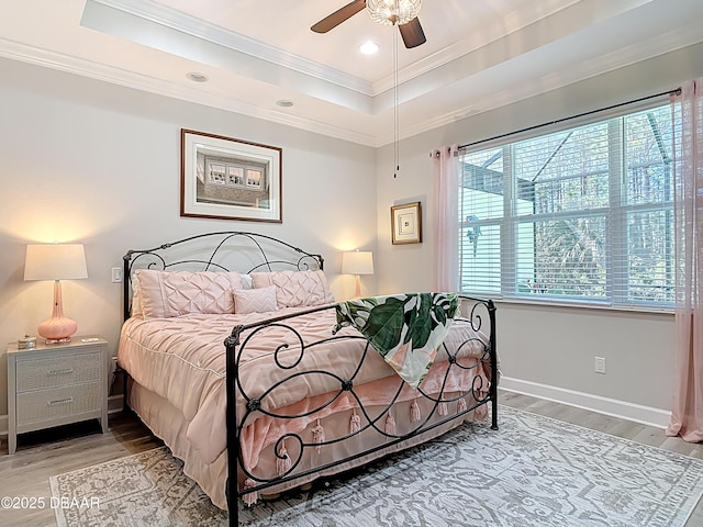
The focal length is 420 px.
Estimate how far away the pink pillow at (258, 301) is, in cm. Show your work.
Edge pixels: (233, 302), (276, 297)
True size ~ 36.2 cm
Size in the image = sqrt((276 - 233)**2 + (302 - 297)**2) = 43 px
Depth = focal length * true size / size in the image = 420 * 36.2 / 43 = 353.6 cm
